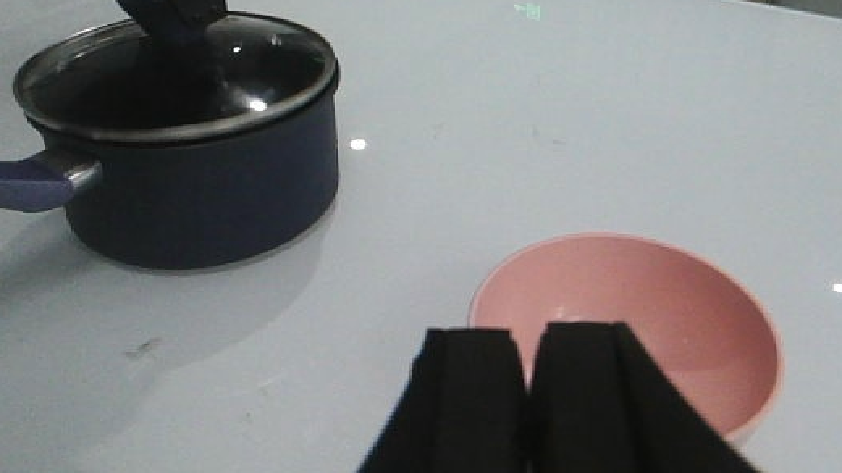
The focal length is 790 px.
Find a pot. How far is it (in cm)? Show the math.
Pixel: (188, 157)
Edge pixels: (168, 47), (168, 267)
Apparent size = 267 − 47 = 220 px
True size ≈ 12.4 cm
Distance from the camera = focal length × true size ÷ apparent size = 790 × 12.4 ÷ 220 = 44.5 cm
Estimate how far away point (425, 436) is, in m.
0.085
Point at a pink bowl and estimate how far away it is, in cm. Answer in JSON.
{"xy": [705, 333], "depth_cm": 38.8}
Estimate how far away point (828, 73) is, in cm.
72.8
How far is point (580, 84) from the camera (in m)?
0.684
